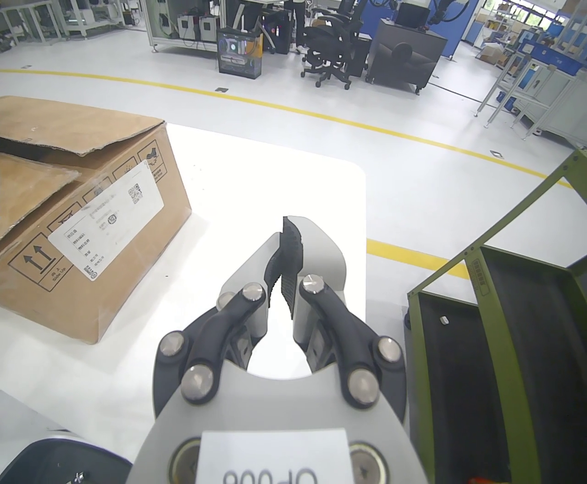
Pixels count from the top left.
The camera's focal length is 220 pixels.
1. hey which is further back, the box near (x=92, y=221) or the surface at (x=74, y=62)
surface at (x=74, y=62)
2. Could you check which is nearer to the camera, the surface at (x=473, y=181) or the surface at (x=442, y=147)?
surface at (x=473, y=181)
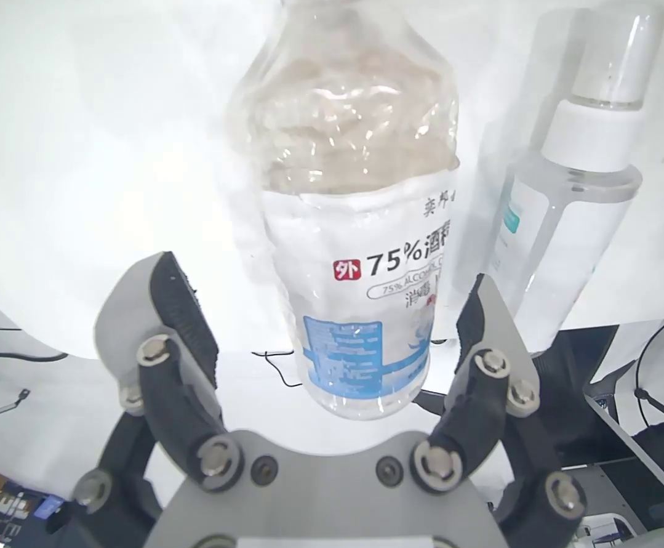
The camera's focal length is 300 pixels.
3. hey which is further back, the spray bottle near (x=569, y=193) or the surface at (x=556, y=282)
surface at (x=556, y=282)
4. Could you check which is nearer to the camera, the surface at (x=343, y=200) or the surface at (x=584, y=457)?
surface at (x=343, y=200)
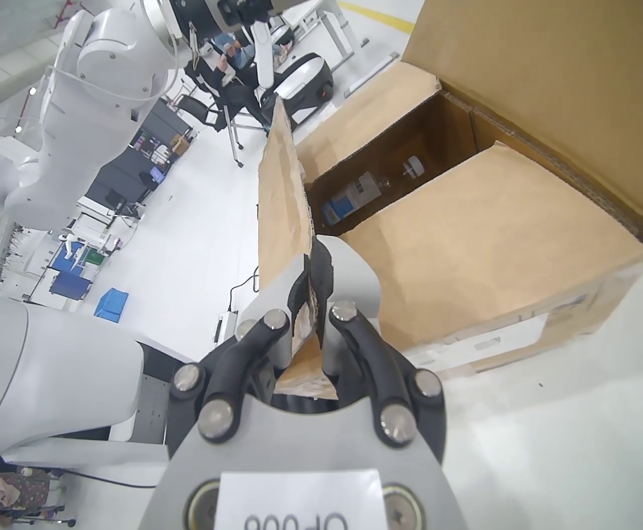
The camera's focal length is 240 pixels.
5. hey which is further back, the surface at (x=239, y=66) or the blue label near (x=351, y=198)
surface at (x=239, y=66)
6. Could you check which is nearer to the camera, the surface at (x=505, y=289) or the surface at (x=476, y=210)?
surface at (x=505, y=289)
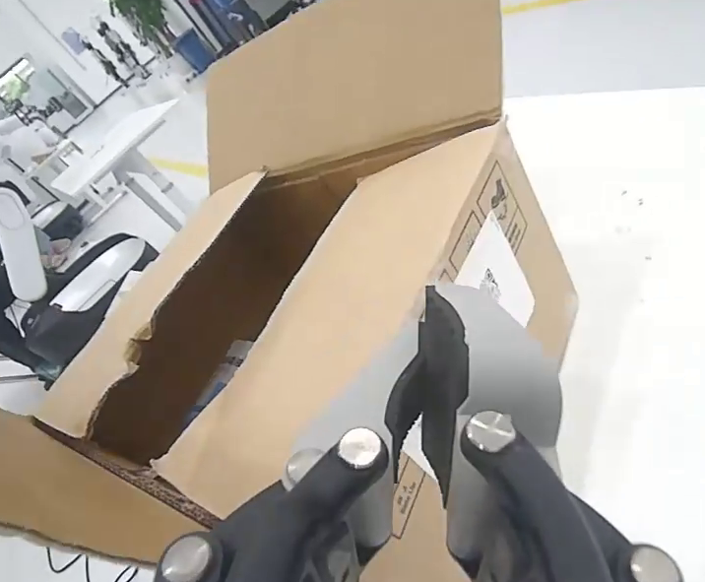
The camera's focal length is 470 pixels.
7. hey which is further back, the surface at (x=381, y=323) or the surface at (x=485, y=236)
surface at (x=485, y=236)
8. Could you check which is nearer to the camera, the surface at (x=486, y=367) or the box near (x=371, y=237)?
surface at (x=486, y=367)
